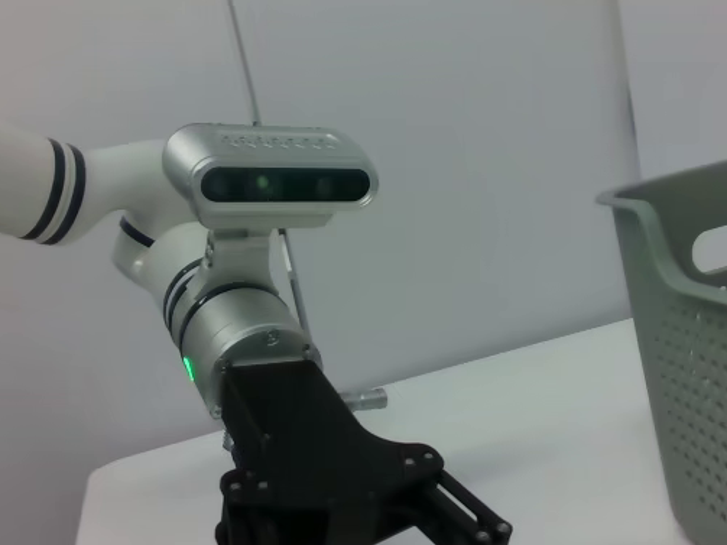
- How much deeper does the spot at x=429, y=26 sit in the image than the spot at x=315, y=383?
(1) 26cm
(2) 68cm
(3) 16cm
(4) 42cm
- (4)
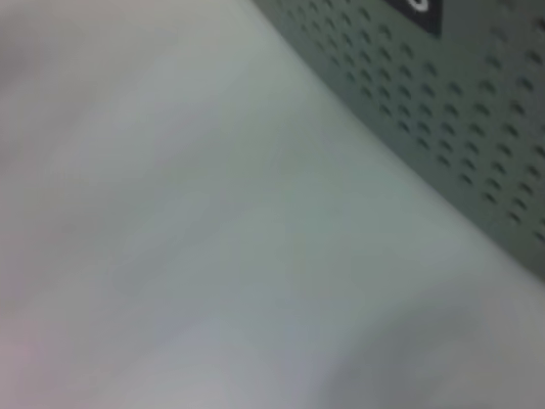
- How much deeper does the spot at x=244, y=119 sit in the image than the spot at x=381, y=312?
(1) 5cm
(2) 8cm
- (1)
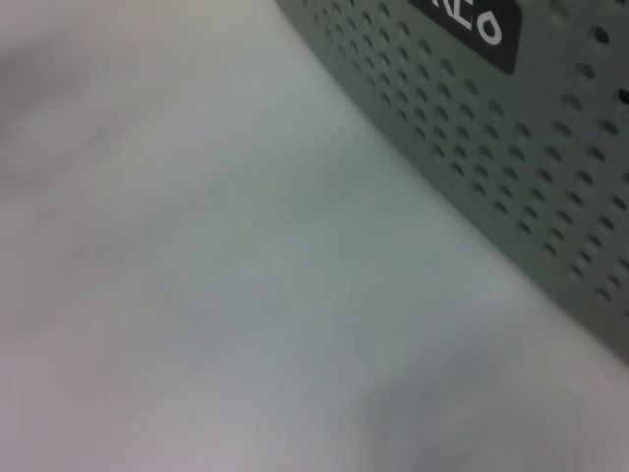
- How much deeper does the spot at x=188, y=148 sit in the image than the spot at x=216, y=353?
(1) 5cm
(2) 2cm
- (1)
